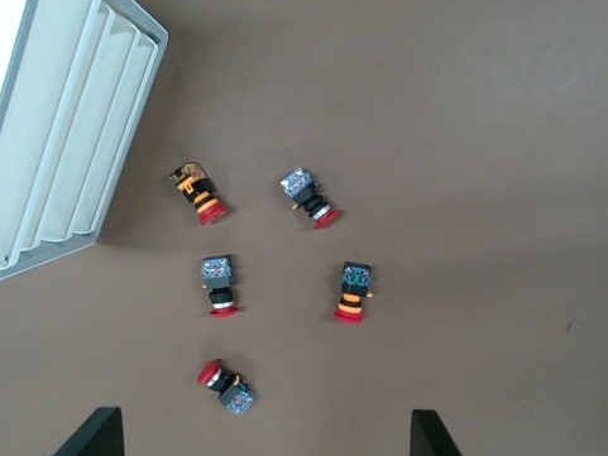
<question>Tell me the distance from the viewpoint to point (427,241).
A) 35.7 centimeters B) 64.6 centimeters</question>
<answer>B) 64.6 centimeters</answer>
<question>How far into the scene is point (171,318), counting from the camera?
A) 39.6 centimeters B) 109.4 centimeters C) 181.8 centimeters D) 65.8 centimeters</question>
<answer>D) 65.8 centimeters</answer>
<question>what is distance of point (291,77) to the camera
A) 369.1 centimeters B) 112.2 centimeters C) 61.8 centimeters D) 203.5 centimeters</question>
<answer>C) 61.8 centimeters</answer>
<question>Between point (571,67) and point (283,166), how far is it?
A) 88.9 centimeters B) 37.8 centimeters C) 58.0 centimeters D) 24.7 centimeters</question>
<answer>B) 37.8 centimeters</answer>
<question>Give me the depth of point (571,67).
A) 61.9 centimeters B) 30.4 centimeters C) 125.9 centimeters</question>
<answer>A) 61.9 centimeters</answer>
